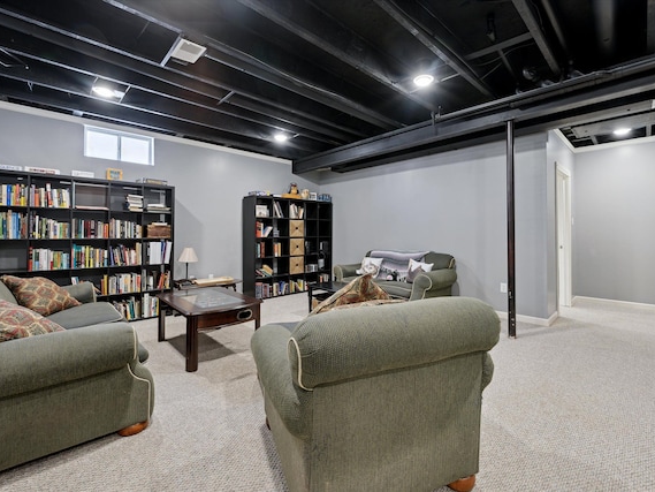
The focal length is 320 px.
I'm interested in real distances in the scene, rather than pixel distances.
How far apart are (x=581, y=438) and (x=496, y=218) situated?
3034 millimetres

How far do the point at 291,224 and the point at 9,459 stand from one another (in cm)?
477

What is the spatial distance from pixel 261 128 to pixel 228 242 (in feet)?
6.57

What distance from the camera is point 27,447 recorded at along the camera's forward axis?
1.58 m

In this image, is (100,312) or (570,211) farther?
(570,211)

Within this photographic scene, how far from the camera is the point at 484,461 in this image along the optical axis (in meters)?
1.59

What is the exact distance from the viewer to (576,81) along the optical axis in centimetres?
287

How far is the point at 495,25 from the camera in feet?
8.66

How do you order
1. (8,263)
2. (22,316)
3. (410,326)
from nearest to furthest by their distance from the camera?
1. (410,326)
2. (22,316)
3. (8,263)

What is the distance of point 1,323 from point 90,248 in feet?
8.84

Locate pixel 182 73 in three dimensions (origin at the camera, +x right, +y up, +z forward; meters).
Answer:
(-1.38, 1.65, 3.10)

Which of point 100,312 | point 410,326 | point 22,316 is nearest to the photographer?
point 410,326

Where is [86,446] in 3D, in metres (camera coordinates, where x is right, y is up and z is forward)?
(-1.31, -1.09, 1.78)

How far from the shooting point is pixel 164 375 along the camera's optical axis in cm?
264

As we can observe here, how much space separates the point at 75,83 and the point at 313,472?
423cm

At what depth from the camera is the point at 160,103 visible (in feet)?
13.2

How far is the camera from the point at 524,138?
404 cm

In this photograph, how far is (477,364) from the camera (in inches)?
51.3

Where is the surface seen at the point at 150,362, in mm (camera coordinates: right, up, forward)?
(-1565, -1028, 2877)

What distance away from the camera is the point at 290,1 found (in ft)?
7.70

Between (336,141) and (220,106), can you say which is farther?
(336,141)

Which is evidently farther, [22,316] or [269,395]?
[22,316]

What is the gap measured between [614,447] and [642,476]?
210mm
